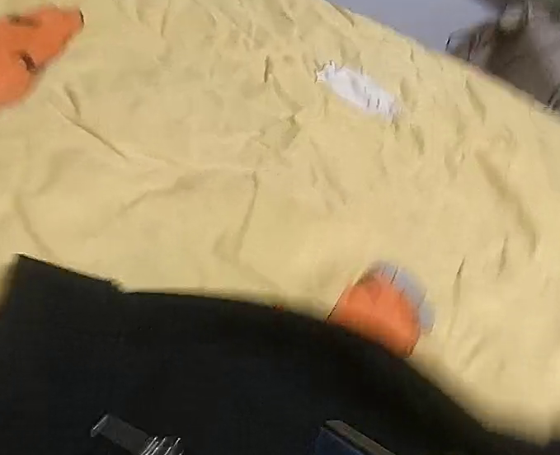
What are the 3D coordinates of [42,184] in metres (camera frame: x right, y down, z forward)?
(-0.110, -0.022, 0.274)

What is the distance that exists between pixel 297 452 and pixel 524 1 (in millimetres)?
1158

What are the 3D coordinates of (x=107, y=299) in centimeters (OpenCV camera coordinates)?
(-7.1, 3.0, 24.6)

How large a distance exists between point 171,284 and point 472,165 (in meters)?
0.287

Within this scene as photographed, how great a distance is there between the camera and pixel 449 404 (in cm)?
28.3

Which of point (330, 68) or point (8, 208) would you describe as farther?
point (330, 68)

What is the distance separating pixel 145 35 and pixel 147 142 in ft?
0.385

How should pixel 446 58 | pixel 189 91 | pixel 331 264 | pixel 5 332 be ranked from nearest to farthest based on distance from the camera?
pixel 5 332, pixel 331 264, pixel 189 91, pixel 446 58

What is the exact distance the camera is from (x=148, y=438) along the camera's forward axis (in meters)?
0.207

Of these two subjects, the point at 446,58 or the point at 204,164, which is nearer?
the point at 204,164

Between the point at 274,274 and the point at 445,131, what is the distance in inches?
9.90

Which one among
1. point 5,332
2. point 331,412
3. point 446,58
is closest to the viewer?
point 5,332

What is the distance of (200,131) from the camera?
35.0cm

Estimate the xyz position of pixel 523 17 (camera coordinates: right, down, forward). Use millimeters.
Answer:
(494, -407, 1095)

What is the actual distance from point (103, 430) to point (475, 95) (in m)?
0.480

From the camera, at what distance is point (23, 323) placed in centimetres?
22.1

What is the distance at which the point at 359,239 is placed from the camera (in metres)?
0.341

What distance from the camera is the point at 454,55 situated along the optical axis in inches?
47.86

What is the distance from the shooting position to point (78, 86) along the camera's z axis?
1.106 feet

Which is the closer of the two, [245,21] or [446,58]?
[245,21]

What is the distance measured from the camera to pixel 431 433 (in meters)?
0.267

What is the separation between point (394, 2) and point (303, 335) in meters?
1.099

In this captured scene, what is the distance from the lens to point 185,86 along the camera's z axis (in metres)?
0.379
